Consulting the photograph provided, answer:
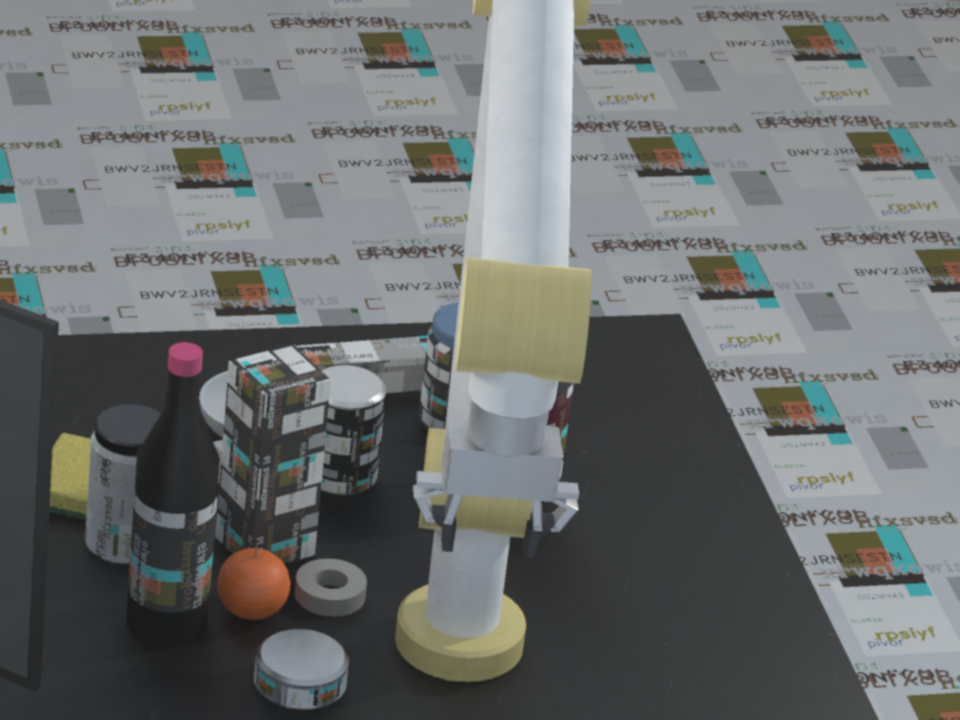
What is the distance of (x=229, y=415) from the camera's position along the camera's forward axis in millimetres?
3800

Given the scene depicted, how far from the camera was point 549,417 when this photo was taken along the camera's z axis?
3892mm

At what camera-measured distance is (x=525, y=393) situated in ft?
10.47

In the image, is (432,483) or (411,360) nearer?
(432,483)

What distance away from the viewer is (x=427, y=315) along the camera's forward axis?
557.5 centimetres

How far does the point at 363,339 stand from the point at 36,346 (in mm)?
985

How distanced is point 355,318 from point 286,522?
1.73 m

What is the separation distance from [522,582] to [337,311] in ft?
5.67

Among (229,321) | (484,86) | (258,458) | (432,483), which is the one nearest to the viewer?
(432,483)

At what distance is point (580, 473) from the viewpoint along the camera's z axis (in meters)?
4.04

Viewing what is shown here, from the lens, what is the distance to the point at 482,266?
3173 millimetres

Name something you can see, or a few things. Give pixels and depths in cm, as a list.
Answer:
- can [301,669]: 365.9 cm

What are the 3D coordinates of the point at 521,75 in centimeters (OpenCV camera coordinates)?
(3.5, -23.8, 335.6)

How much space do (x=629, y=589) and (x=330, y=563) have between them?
29.2 centimetres

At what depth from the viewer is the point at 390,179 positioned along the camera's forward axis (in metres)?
5.88

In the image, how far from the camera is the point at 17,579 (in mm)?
3386

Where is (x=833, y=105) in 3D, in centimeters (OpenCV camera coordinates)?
(54.7, -39.4, 621.5)

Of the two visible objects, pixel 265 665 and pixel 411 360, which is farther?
pixel 411 360
